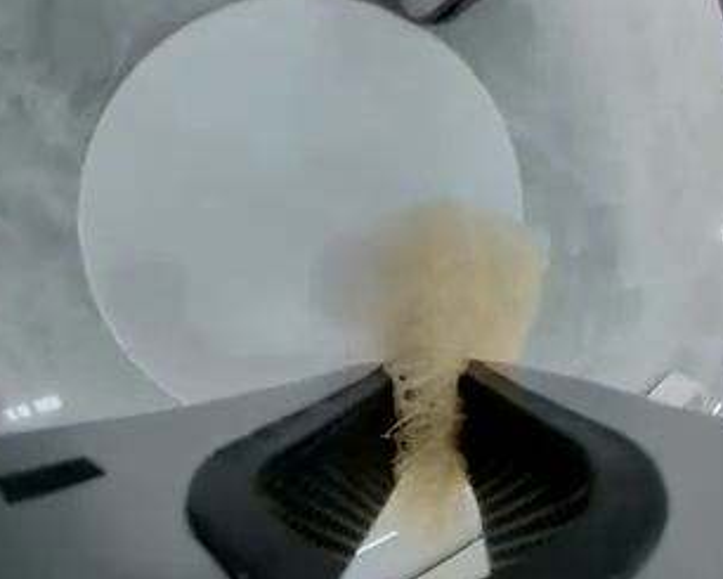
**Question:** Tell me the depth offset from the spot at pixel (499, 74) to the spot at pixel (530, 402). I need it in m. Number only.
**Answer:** -0.040

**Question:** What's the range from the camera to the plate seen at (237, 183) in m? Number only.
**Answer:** 0.105

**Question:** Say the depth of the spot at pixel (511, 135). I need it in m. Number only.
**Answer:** 0.128

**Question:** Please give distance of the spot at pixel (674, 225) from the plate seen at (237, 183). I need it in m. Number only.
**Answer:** 0.255

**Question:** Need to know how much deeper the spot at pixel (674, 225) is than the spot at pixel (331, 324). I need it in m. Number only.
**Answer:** 0.054

